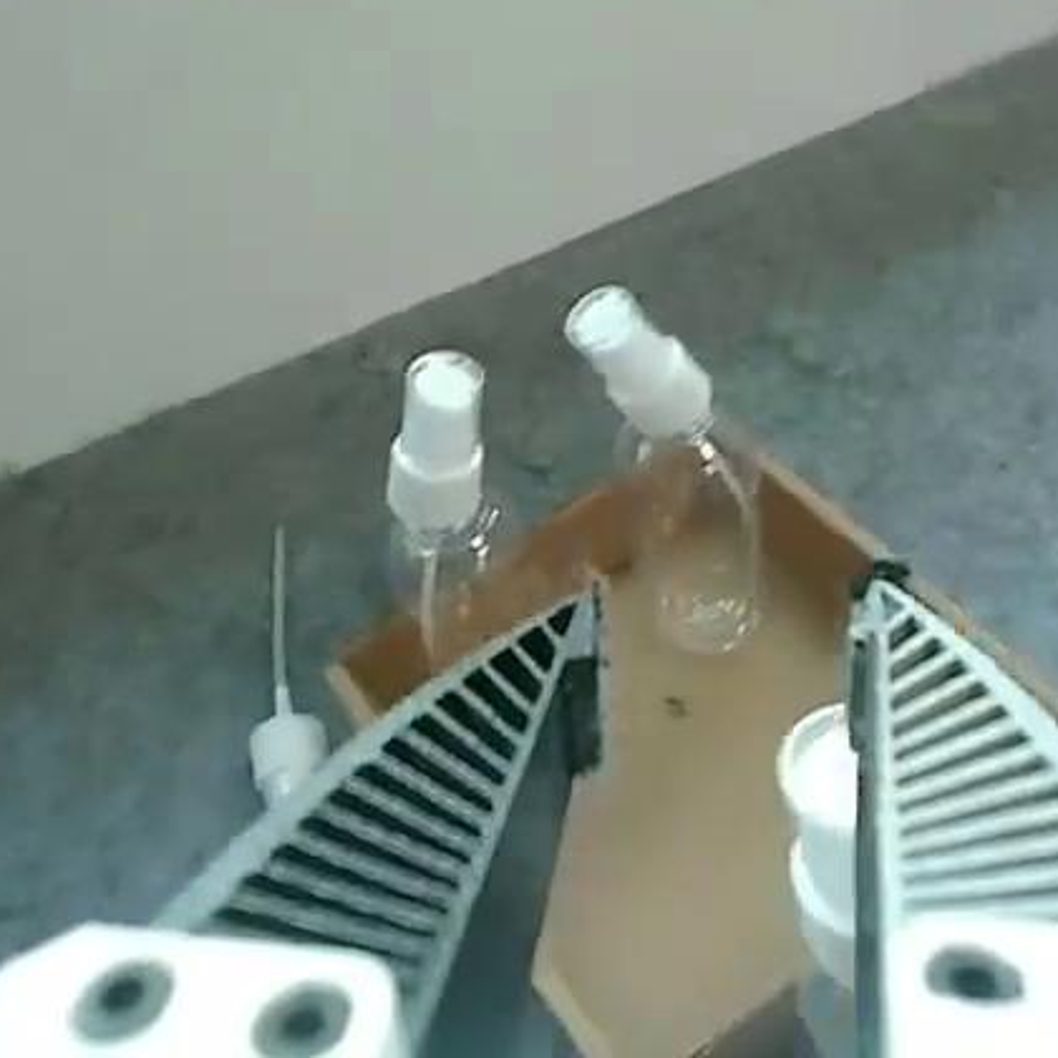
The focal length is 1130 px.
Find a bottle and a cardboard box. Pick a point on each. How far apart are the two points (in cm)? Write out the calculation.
Bottle: at (691, 477), depth ~ 31.8 cm
Cardboard box: at (673, 933), depth ~ 31.3 cm
Difference in the image plane ~ 12.5 cm
Depth difference = 31.8 - 31.3 = 0.5 cm
Straight-line distance = sqrt(difference in the image plane**2 + depth difference**2) = sqrt(12.5**2 + 0.5**2) = 12.5 cm
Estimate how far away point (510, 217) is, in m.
0.51
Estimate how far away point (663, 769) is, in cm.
34.6
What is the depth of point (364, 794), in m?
0.10
